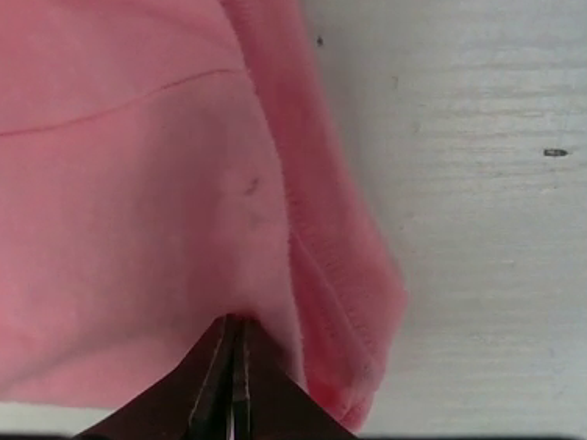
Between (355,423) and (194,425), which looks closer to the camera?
(194,425)

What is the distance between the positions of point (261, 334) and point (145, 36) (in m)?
0.067

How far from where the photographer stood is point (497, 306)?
0.142 m

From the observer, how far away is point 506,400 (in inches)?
6.12

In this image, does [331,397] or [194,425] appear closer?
[194,425]

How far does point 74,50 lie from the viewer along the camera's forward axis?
120 millimetres

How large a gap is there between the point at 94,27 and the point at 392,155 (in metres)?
0.063

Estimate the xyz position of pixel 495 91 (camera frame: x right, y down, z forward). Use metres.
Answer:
(0.038, -0.024, 0.118)

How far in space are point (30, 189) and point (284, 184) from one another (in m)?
0.058

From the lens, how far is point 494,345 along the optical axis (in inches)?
5.79

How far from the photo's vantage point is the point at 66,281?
0.145 m

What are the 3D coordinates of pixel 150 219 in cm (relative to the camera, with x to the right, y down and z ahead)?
(-3.2, 0.0, 13.6)

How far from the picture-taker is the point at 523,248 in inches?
5.26

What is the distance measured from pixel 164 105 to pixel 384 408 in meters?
0.096

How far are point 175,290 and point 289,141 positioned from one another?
0.152 ft

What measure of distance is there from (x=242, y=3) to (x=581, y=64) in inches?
2.44

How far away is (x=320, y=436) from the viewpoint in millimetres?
79

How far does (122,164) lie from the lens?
5.14 inches

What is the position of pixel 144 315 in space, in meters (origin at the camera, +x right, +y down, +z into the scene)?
(-0.037, 0.024, 0.148)

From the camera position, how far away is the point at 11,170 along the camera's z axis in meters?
0.134

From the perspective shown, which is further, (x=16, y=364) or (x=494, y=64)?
(x=16, y=364)

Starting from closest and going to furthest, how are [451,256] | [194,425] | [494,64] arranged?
[194,425] < [494,64] < [451,256]

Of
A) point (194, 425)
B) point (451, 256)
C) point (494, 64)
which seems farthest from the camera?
point (451, 256)
